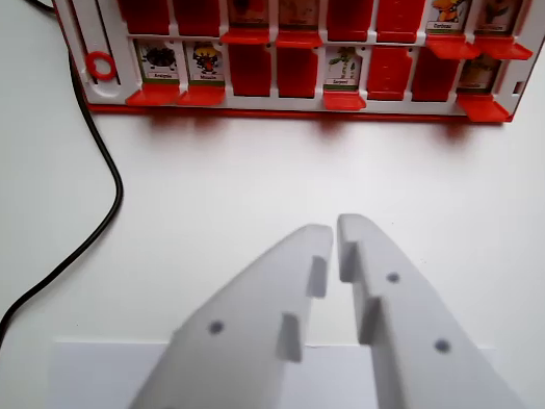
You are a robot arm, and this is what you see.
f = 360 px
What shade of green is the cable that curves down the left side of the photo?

The cable on the left isn't green; it is black.

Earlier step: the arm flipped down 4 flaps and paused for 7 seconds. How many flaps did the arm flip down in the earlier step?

The arm flipped down 4 flaps.

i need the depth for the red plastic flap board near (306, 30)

22.8 cm.

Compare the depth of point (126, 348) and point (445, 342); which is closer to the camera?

Point (445, 342).

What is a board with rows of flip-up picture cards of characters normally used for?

It is normally used for playing a guessing game in which players work out the opponent's hidden character.

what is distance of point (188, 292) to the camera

25.6 cm.

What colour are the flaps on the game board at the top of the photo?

Red

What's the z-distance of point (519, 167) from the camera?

26.1 cm.

